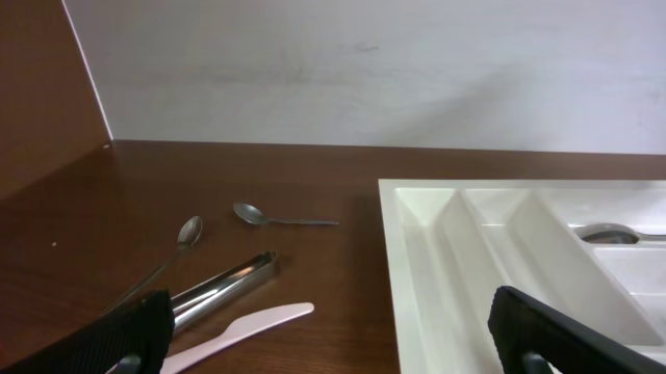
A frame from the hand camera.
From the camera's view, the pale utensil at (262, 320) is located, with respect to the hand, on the left.
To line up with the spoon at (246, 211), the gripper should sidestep left.
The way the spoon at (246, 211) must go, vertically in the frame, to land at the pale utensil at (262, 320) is down.
